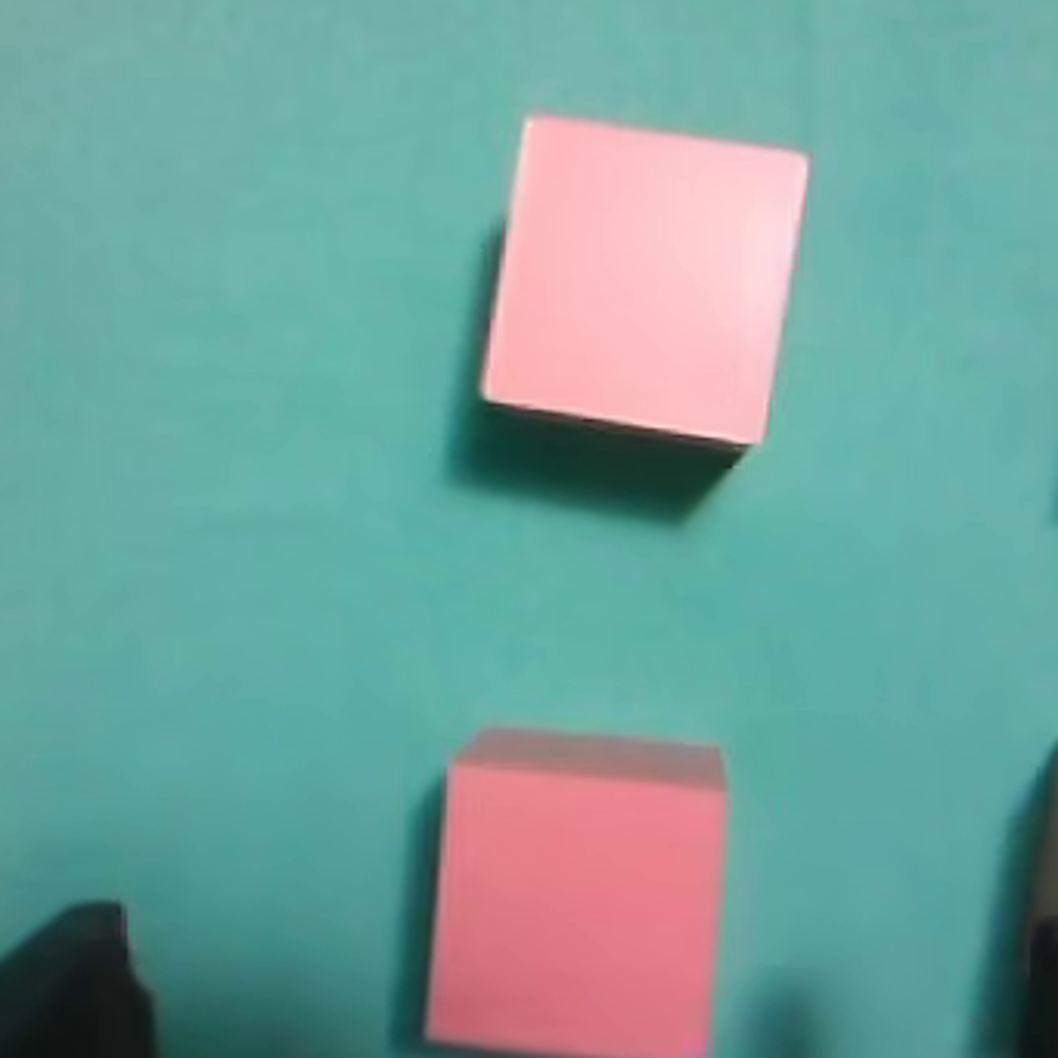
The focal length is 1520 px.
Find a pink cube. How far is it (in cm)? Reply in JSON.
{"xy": [587, 842], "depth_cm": 15.9}
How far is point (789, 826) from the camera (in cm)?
18.6
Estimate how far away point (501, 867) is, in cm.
15.9
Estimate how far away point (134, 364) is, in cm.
19.0
